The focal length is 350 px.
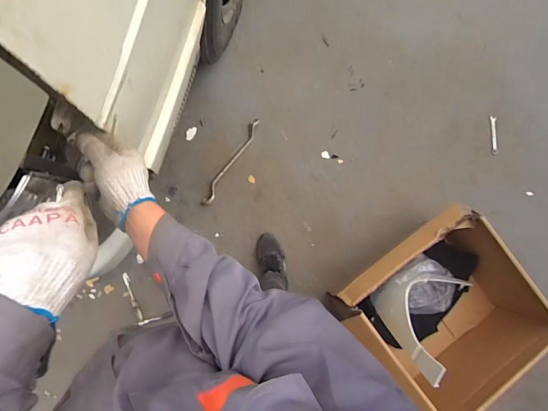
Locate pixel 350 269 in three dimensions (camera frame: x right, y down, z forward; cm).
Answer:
(31.5, 26.4, 144.3)

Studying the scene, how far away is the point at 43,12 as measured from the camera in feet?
0.994

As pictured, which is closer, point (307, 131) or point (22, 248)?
point (22, 248)

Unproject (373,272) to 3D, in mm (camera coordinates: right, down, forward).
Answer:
(337, 226, 1189)

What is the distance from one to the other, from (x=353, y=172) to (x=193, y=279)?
118.6 cm

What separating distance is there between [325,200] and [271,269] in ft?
1.250

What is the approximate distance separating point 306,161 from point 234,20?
613mm

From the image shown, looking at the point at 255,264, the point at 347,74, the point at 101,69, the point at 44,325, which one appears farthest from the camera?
the point at 347,74

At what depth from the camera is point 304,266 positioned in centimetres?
141.2

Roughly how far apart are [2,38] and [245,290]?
328 mm

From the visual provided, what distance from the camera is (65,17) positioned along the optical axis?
33.3 centimetres

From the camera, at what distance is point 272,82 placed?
144.9 centimetres

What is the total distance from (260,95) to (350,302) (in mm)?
869

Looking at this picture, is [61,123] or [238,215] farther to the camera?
[238,215]

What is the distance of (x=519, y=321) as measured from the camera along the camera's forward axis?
1.375 meters

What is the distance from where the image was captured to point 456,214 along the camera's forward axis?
3.974 feet

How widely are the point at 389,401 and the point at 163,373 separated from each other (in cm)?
22.9

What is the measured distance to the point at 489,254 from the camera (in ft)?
4.179

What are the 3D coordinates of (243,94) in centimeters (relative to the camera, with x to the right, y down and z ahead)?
(-12.4, -44.9, 141.6)

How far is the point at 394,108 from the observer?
5.287 ft

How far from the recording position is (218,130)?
4.615 ft

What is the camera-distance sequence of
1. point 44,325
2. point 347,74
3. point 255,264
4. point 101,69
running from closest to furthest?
point 44,325 < point 101,69 < point 255,264 < point 347,74
